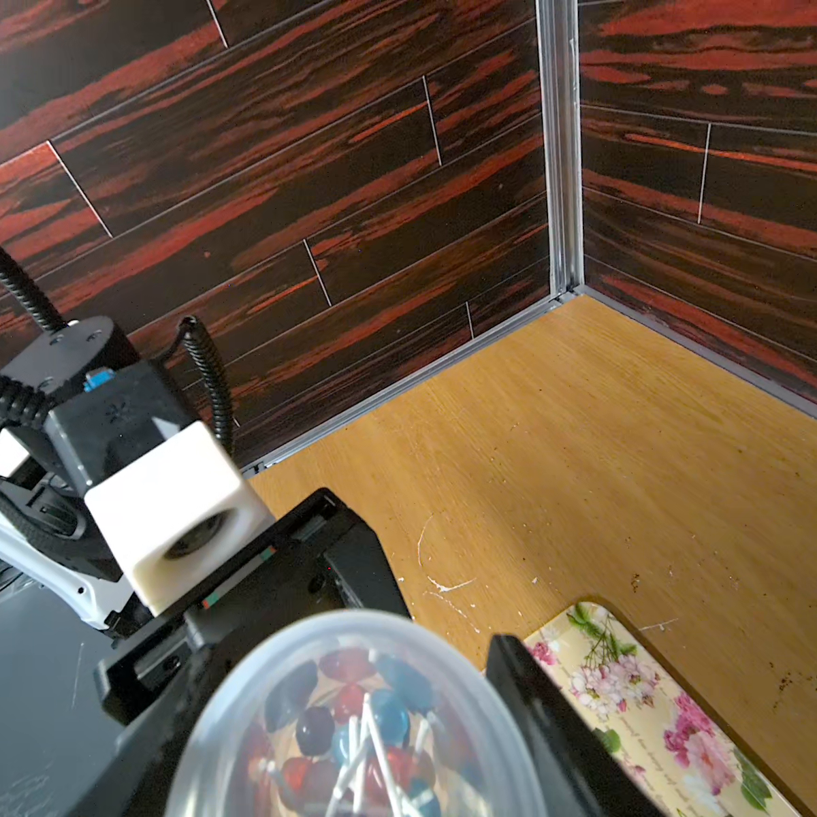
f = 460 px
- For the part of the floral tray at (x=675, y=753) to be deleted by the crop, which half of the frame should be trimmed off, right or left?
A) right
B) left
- A)
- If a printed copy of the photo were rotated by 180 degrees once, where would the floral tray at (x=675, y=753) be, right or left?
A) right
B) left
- B)
